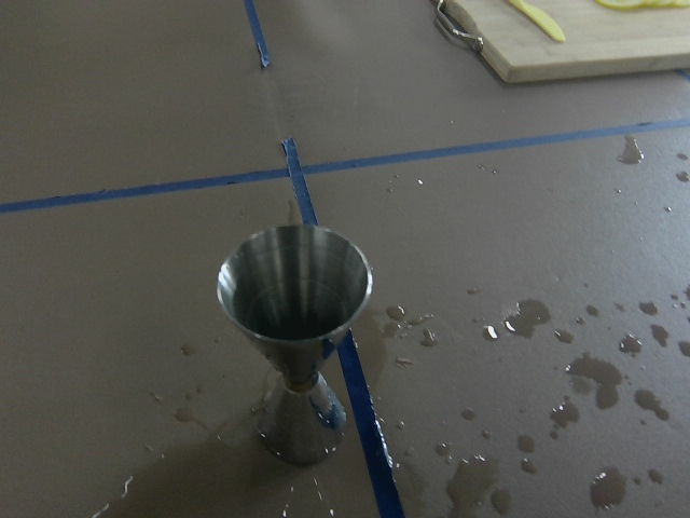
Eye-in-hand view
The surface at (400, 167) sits 15 inches from the camera.
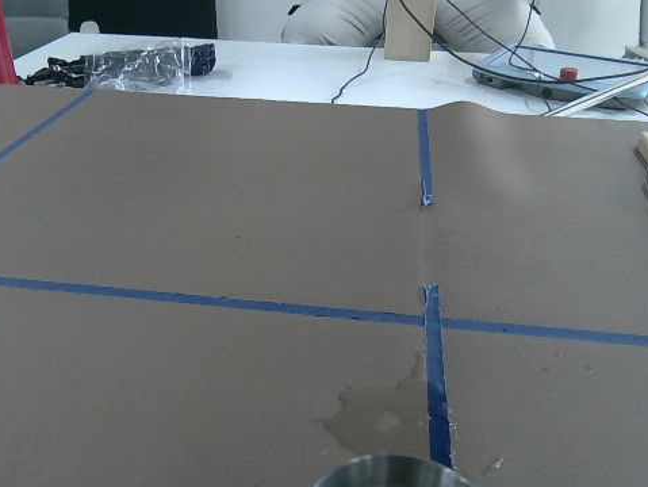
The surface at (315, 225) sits 19 inches from the camera.
